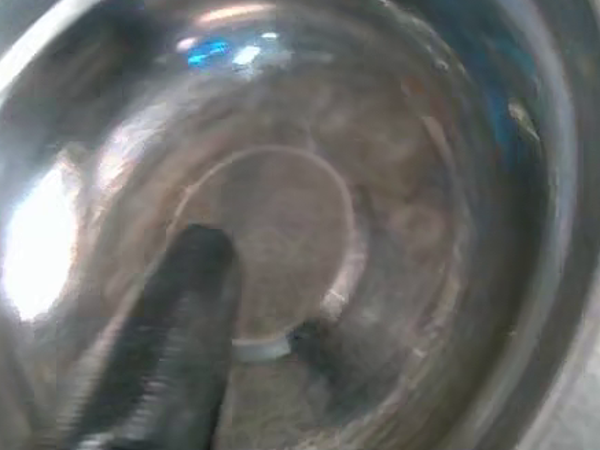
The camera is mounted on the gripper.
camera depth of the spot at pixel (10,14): 13 cm.
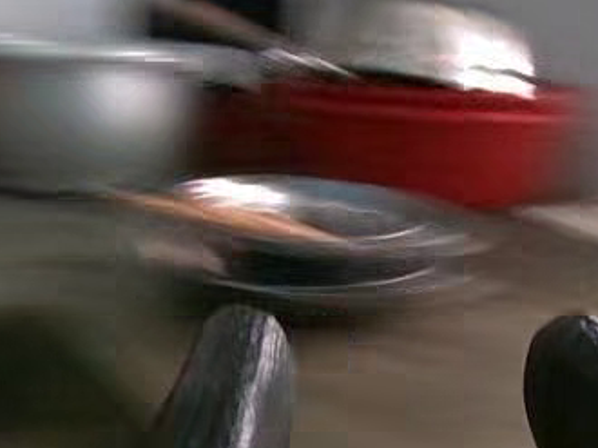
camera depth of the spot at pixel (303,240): 38 cm.
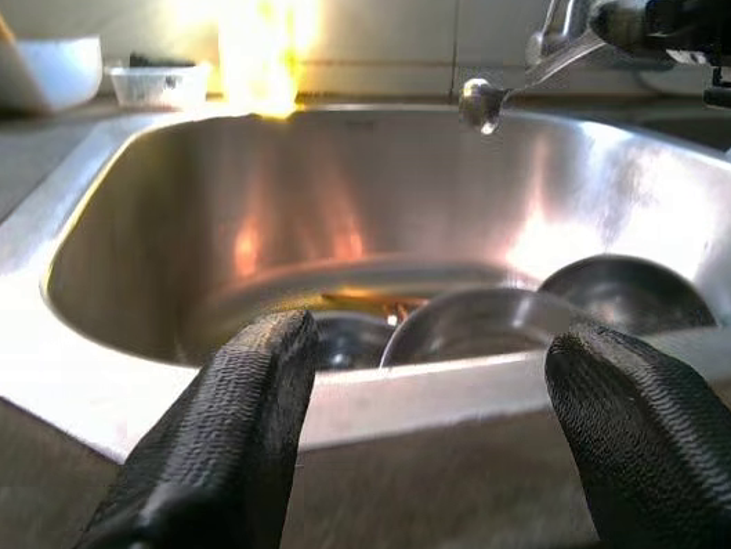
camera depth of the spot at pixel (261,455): 7 cm.
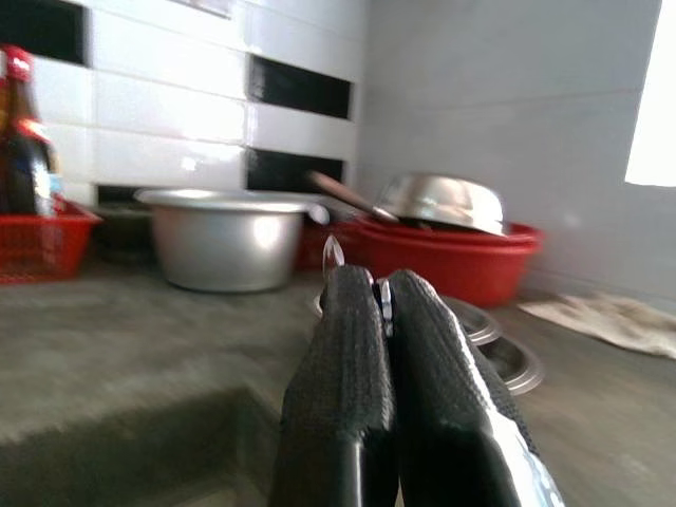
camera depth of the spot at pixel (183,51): 82 cm.
